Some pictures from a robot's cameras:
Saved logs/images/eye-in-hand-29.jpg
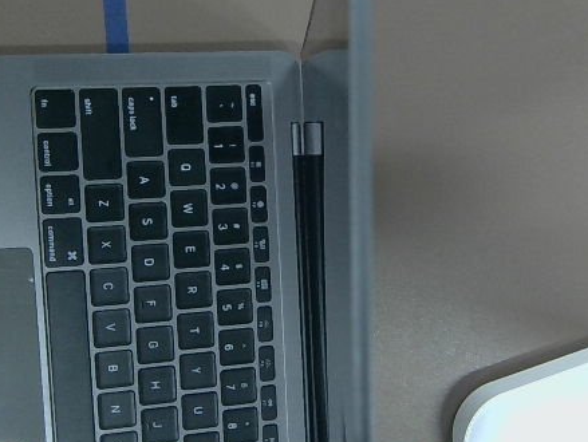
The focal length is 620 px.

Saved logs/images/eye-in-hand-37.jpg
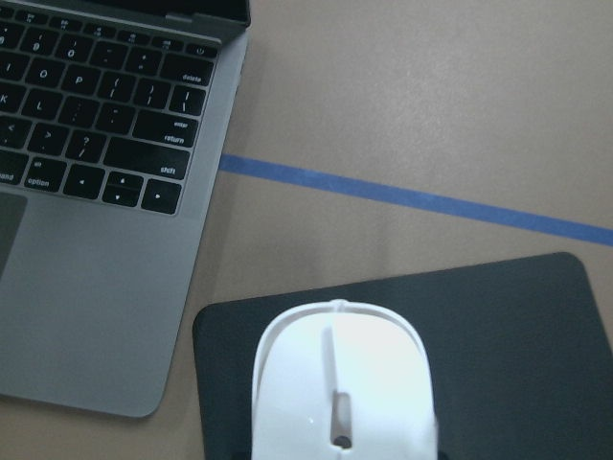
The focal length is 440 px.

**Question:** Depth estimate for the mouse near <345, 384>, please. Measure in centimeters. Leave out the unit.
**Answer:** 16.7

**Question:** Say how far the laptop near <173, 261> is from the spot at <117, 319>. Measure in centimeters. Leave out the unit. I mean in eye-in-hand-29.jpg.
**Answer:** 3.7

